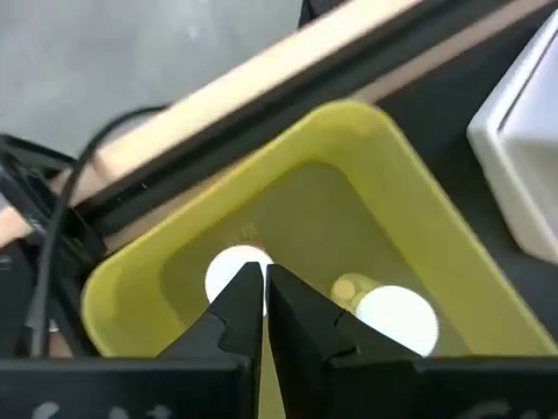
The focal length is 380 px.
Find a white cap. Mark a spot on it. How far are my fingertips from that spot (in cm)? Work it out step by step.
Where the fingertips would meet: at (265, 279), depth ~ 11.0 cm
White cap: at (393, 309), depth ~ 13.5 cm
Ahead = object depth - fingertip depth = 13.5 - 11.0 = 2.5 cm
Right of the fingertips ~ 4.9 cm
Down from the fingertips ~ 1.5 cm
Total distance = sqrt(ahead**2 + right**2 + down**2) = sqrt(2.5**2 + 4.9**2 + 1.5**2) = 5.7 cm
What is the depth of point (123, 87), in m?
1.099
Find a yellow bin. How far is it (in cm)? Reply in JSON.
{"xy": [331, 199], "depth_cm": 20.2}
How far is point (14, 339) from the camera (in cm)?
19.6
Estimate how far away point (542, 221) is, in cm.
17.0
